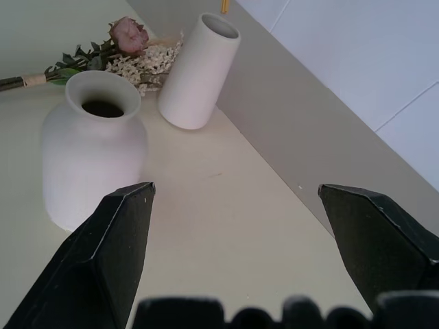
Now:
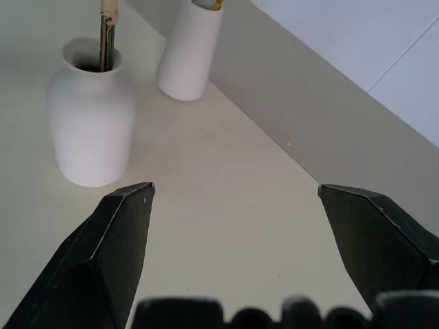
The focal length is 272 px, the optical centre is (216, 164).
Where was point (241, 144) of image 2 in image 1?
[249, 183]
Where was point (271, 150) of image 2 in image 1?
[279, 191]
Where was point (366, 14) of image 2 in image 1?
[379, 54]
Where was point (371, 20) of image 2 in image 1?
[383, 61]
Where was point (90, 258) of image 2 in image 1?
on the gripper
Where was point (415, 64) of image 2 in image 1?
[424, 109]
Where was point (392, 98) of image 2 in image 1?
[397, 140]
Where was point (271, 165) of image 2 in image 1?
[280, 209]
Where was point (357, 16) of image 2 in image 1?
[370, 55]
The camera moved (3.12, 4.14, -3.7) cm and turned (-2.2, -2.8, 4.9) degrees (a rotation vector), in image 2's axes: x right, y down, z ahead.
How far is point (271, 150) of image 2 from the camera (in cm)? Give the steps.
Same point in image 1: (279, 191)
Lens distortion: small
Corrected for the turn = (279, 191) rotated by (2.2, 2.8, -4.9) degrees = (295, 175)
Parallax in y = 175 - 150 = 25 px
Pixels from centre = 175 - 164 = 11 px
Depth = (focal length * move down - pixels from centre * move ahead) / parallax = (272 * 4.14 - 11 * (-3.7)) / 25 = (1126.08 - (-40.7)) / 25 = 1166.78 / 25 = 46.7 cm
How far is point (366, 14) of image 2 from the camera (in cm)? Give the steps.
Same point in image 1: (379, 54)
Lens distortion: small
Corrected for the turn = (379, 54) rotated by (2.2, 2.8, -4.9) degrees = (390, 23)
Parallax in x = 390 - 366 = 24 px
Pixels from centre = 390 - 216 = 174 px
Depth = (focal length * move right - pixels from centre * move ahead) / parallax = (272 * 3.12 - 174 * (-3.7)) / 24 = (848.64 - (-643.8)) / 24 = 1492.44 / 24 = 62.2 cm
